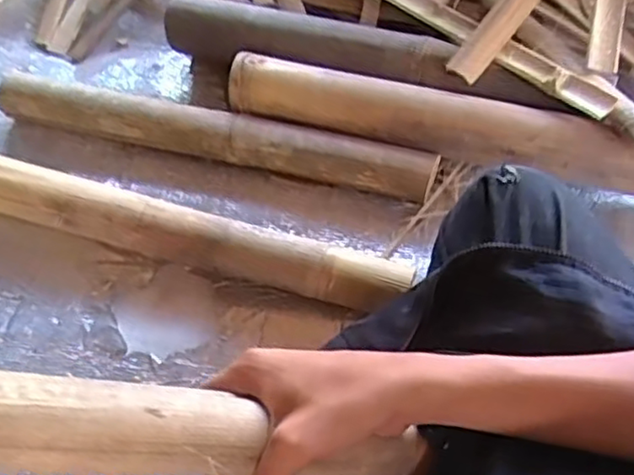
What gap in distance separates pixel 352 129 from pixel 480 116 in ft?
0.463

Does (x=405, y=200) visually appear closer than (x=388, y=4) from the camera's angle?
Yes

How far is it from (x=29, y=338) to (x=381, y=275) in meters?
0.356

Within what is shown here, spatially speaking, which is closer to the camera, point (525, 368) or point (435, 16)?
point (525, 368)

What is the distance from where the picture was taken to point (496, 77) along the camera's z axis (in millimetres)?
726

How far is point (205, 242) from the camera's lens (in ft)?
2.255

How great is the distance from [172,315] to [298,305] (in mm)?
128

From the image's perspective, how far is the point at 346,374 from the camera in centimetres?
39.4

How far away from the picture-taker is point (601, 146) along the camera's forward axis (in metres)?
0.667

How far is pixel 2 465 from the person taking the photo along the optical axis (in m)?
0.346

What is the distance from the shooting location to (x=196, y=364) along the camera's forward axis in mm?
669

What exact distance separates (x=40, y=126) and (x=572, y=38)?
63.6 centimetres

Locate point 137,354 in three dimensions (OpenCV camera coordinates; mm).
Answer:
(-175, 118, 686)

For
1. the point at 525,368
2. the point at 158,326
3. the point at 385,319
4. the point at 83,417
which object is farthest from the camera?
the point at 158,326

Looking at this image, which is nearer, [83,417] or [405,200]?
[83,417]

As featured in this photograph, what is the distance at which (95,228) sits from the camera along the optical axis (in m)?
0.733

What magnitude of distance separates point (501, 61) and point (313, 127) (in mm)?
218

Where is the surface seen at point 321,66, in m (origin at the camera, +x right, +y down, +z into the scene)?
(0.008, -0.190, 0.772)

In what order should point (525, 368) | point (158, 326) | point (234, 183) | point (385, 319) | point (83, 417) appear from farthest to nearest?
point (234, 183)
point (158, 326)
point (385, 319)
point (525, 368)
point (83, 417)

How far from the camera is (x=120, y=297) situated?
0.723 metres

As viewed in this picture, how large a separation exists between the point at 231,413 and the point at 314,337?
0.293 metres

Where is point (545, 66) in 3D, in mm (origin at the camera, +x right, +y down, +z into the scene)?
(241, -179, 699)

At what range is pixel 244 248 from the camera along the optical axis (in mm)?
675
